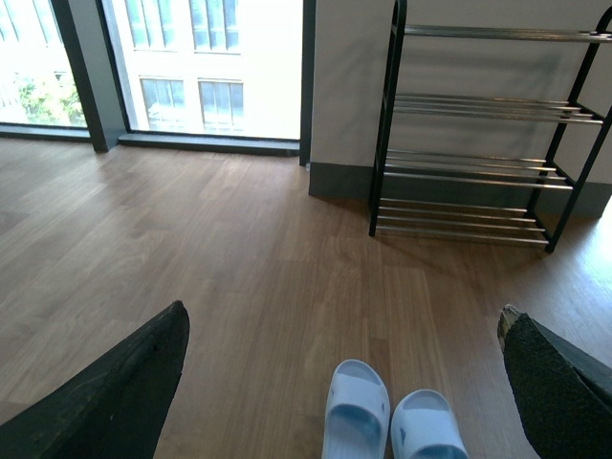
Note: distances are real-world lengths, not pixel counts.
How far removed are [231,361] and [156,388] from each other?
2.148 feet

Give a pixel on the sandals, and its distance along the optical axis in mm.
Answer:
[356,412], 570 mm

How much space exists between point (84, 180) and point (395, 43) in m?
1.166

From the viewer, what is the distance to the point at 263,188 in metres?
1.305

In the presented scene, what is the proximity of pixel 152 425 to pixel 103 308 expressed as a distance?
842 mm

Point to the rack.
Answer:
(478,163)

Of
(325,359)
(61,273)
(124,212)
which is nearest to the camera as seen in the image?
(325,359)

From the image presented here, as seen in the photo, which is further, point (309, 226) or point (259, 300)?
point (309, 226)

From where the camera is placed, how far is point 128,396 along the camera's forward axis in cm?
7.2

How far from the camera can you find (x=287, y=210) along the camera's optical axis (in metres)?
1.173

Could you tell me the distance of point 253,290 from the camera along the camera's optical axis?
85.9 centimetres

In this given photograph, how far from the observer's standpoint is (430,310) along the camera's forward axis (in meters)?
0.805

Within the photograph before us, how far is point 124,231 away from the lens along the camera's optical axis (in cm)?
107.9

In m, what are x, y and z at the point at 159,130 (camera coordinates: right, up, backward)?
(-0.713, 0.504, -1.846)

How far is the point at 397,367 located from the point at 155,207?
0.876 m

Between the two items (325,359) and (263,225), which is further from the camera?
(263,225)

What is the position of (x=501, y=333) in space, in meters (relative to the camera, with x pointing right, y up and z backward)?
(0.050, -0.025, -0.098)

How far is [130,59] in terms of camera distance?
1.730 metres

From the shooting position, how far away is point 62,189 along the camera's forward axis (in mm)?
1313
